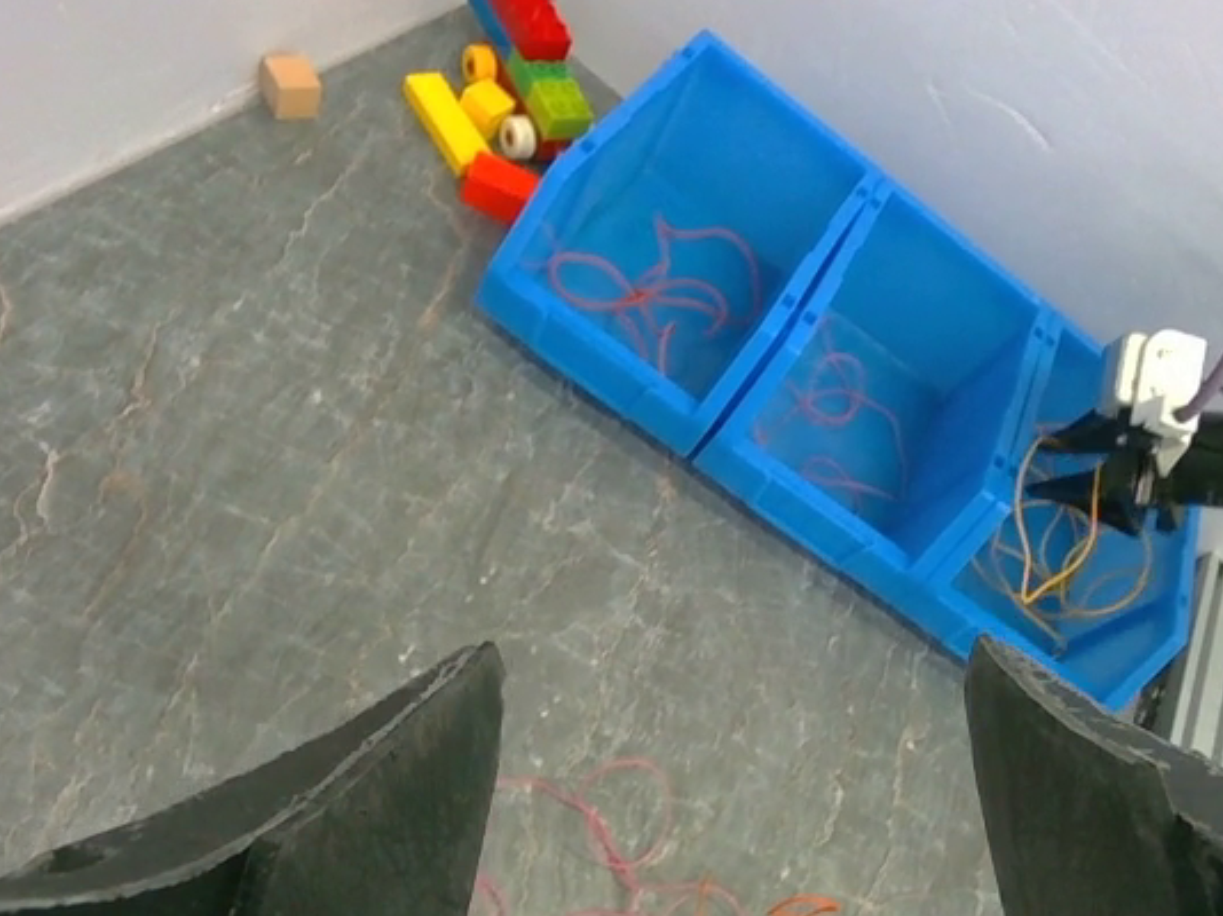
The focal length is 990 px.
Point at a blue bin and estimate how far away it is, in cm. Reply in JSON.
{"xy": [667, 250], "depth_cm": 69.0}
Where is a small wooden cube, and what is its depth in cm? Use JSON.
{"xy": [289, 79], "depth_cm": 57.7}
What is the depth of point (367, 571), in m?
0.493
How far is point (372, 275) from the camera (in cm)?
57.3
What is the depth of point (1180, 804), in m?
0.084
